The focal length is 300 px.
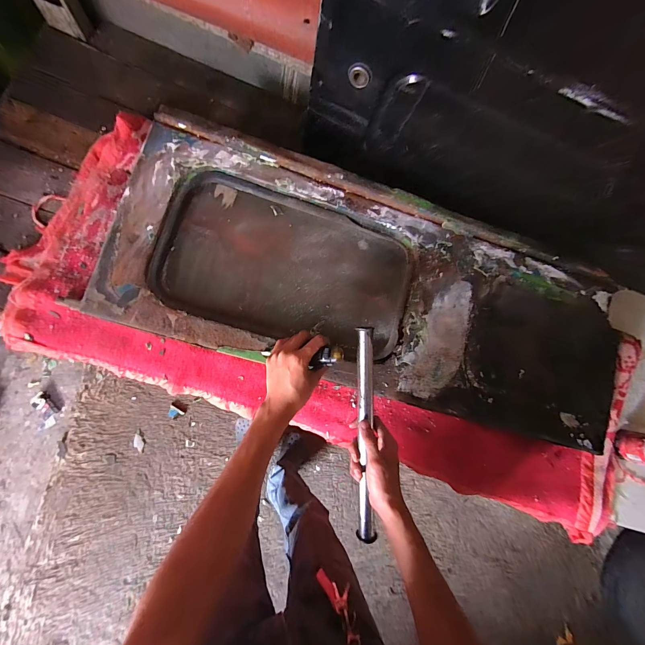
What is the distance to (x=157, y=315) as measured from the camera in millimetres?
499

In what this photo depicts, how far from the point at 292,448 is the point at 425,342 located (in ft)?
2.651

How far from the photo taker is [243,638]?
43.4 centimetres

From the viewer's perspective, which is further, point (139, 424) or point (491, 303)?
point (139, 424)

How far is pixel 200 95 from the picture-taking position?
0.652 meters

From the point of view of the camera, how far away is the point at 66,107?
1.935 feet

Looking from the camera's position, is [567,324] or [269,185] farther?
[567,324]

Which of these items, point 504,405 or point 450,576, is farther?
point 450,576

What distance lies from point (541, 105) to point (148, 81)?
73.3 centimetres

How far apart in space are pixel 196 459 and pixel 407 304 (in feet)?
3.335

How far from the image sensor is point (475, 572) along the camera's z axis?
1.247m

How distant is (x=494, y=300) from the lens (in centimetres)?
60.4

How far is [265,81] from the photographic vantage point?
64.7cm

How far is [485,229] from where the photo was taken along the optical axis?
600mm

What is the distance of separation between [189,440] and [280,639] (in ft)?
2.770

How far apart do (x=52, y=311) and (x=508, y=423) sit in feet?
2.814

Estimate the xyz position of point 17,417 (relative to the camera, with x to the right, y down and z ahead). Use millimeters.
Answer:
(-1154, 359, 1147)

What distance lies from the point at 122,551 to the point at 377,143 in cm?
147.2

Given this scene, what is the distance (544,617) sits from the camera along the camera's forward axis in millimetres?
1271

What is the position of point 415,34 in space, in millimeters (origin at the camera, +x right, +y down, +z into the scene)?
(119, -365, 384)

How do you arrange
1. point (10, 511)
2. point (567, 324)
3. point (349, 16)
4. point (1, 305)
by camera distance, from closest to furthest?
point (349, 16) → point (1, 305) → point (567, 324) → point (10, 511)

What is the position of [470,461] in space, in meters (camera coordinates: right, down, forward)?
(0.300, 0.282, 0.613)

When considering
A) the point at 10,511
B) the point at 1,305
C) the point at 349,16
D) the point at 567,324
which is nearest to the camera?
the point at 349,16
